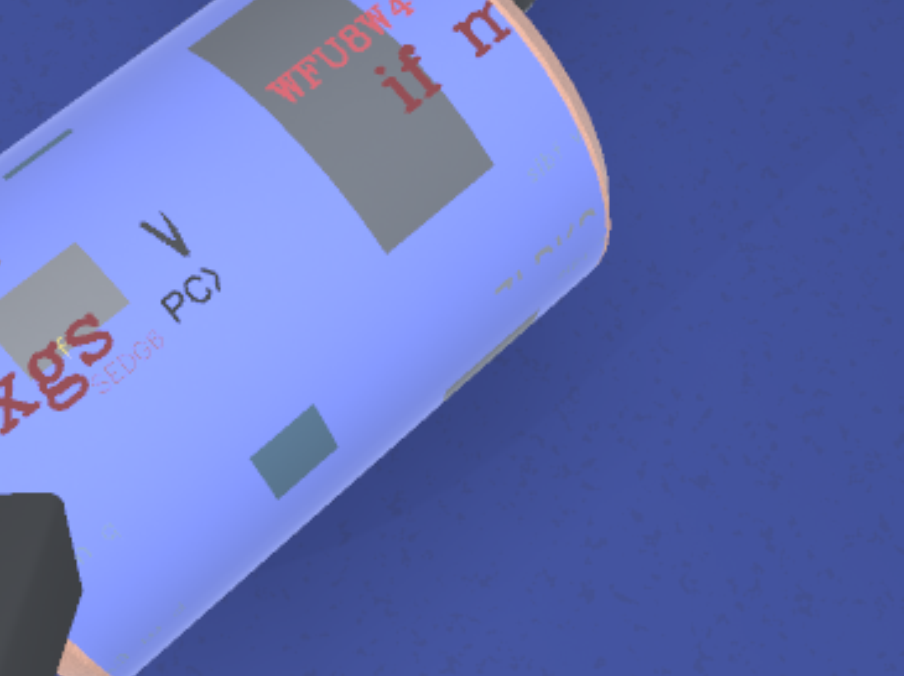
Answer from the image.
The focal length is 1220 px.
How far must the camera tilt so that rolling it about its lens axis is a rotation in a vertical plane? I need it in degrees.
70 deg
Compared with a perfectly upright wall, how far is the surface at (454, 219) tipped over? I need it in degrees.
51 deg
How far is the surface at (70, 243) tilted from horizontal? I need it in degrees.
10 deg
